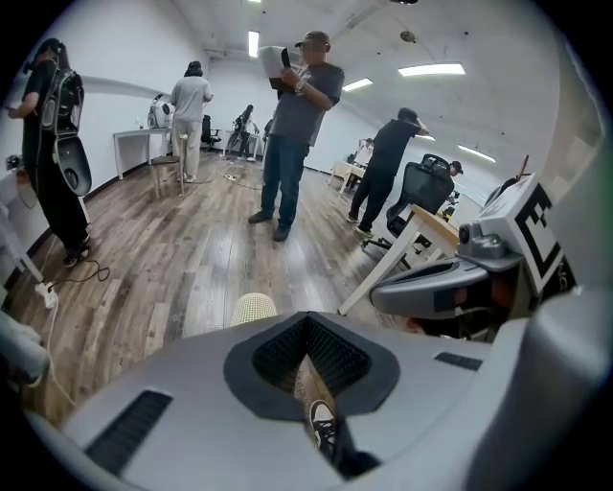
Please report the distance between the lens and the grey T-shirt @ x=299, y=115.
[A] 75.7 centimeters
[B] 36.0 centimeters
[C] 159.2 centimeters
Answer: [A] 75.7 centimeters
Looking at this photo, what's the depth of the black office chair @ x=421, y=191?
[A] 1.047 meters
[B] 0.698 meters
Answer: [A] 1.047 meters
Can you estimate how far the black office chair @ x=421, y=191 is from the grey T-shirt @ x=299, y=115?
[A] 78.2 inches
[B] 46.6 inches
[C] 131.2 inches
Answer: [B] 46.6 inches
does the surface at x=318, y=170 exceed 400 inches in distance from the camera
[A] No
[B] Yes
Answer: [A] No
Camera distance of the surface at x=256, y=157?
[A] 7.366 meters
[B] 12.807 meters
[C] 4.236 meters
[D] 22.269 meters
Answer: [C] 4.236 meters
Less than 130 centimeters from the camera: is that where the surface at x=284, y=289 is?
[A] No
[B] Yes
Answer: [B] Yes
